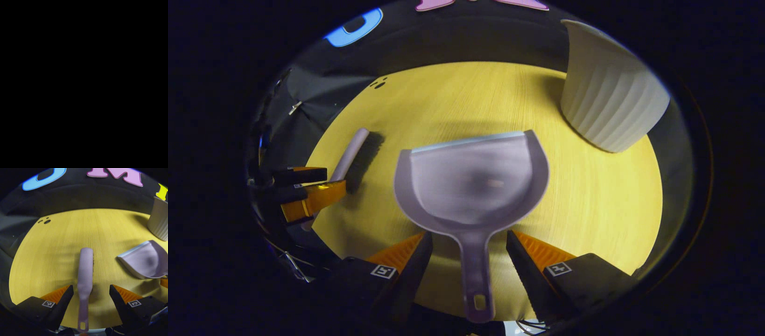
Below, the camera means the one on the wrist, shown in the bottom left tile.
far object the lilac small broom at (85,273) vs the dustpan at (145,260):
dustpan
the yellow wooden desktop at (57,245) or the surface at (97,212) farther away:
surface at (97,212)
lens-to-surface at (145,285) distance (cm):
15.6
